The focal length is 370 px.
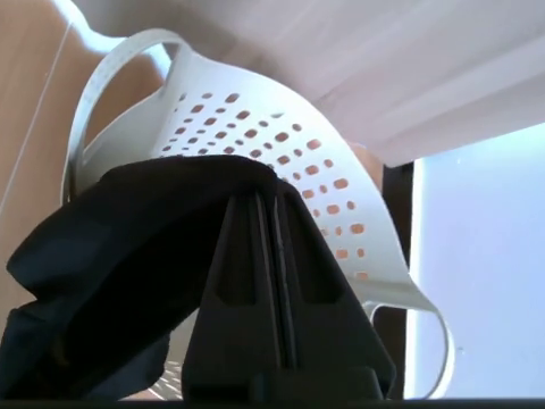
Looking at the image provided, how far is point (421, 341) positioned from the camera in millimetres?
733

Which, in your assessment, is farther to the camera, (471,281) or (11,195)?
(471,281)

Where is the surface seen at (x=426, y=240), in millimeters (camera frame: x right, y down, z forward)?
(305, 71, 771)

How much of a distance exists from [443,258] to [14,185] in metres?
0.75

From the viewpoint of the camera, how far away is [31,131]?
50.8 centimetres

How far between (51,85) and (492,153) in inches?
30.06

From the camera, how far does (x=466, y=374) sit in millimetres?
658

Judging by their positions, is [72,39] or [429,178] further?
[429,178]

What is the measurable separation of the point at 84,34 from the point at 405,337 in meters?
0.81

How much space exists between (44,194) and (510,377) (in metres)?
0.77

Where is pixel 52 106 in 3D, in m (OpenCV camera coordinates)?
(-0.338, -0.151, 0.531)

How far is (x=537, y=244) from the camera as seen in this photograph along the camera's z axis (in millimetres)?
619

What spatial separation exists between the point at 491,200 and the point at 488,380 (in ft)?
0.99

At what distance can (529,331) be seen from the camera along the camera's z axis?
602 millimetres

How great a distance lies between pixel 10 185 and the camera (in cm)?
48.4

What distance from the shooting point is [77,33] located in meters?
0.57

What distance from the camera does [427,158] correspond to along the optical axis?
824 mm

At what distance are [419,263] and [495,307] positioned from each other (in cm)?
15.5

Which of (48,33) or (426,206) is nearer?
(48,33)

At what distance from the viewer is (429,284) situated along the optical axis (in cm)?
74.5

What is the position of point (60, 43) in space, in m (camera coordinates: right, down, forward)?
(-0.336, -0.255, 0.548)
